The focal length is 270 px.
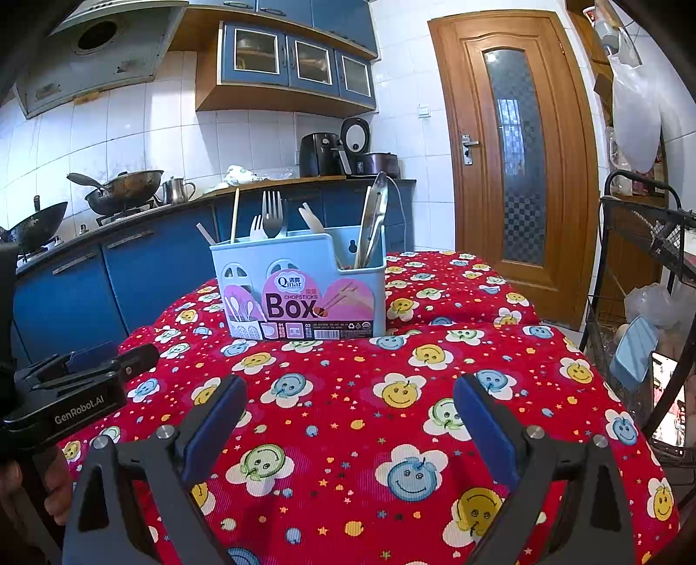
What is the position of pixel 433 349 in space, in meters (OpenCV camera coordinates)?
(0.076, 0.043, 0.232)

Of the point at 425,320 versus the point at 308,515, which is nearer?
the point at 308,515

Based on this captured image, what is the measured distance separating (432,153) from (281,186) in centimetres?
101.7

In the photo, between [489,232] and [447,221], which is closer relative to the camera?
[489,232]

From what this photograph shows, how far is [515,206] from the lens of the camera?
1.18 m

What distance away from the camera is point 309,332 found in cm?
27.6

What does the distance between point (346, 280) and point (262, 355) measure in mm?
111

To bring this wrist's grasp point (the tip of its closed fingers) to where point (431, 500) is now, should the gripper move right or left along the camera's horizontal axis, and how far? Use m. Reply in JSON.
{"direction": "right", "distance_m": 0.040}

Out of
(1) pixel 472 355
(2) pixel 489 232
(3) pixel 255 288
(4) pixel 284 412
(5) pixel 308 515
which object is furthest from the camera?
(2) pixel 489 232

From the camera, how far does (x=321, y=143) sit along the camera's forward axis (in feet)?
3.94

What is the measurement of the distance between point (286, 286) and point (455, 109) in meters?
1.55

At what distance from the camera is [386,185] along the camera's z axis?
0.916 ft

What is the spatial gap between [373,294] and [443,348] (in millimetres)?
84

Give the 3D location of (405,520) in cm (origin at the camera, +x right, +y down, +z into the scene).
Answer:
(2.7, 10.5, 9.4)

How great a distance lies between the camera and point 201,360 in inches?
9.74

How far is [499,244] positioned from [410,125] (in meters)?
0.91

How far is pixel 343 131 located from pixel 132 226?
52.87 inches

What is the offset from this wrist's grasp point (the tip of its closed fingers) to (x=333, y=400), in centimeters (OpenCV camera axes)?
(-1.2, 3.6, 5.7)

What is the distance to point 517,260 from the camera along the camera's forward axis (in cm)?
127.9

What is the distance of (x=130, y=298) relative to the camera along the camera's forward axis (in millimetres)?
574

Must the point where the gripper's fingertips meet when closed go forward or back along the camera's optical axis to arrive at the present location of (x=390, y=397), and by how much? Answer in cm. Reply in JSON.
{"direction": "forward", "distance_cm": 5.4}

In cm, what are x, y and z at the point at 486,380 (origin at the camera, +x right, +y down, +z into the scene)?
(10.6, 6.0, 17.9)

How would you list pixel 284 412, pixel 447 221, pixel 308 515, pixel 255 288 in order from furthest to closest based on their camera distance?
pixel 447 221 > pixel 255 288 > pixel 284 412 > pixel 308 515

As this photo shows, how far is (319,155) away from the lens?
1.21 metres

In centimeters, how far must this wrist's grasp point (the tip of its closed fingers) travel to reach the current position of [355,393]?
6.9

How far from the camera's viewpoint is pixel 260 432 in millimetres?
160

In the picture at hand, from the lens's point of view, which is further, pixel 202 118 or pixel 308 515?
pixel 202 118
